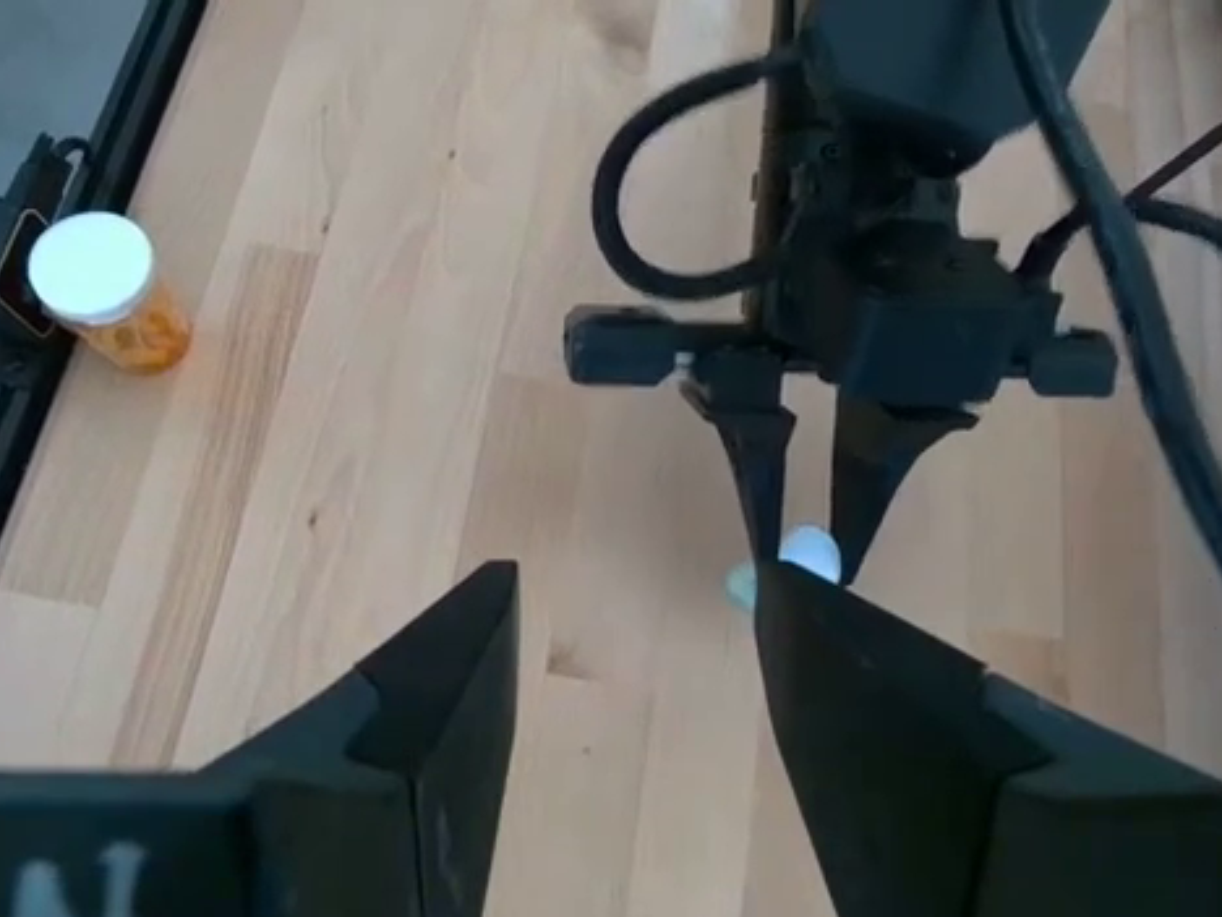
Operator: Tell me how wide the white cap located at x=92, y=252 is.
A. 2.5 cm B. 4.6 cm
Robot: B.
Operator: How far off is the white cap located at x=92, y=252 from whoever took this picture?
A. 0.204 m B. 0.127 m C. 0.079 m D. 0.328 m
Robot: D.
